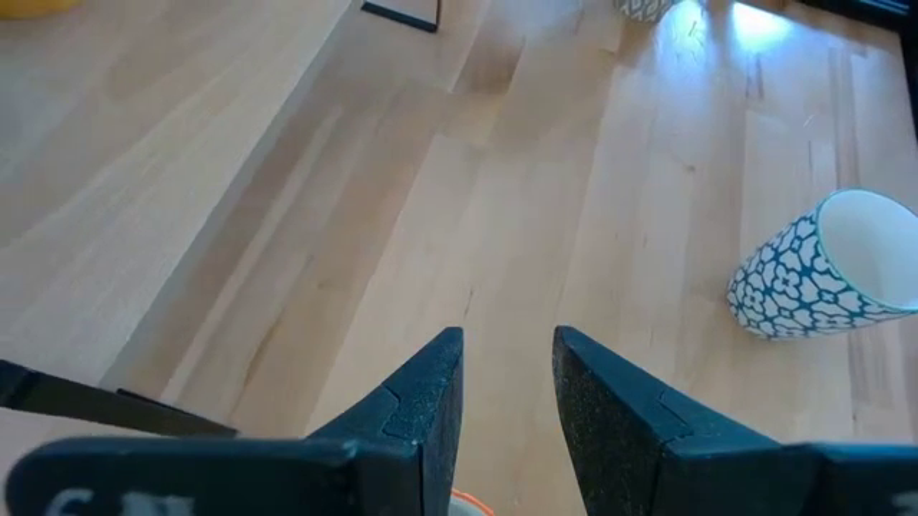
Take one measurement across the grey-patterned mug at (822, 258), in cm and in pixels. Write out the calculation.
Actual size ~ 8.3 cm
Opposite edges: (814, 209), (834, 331)
Size in pixels = sqrt((834 - 814)**2 + (331 - 209)**2) = 124 px
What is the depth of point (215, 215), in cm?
19.4
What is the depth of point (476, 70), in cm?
44.6
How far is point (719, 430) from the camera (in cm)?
6.0
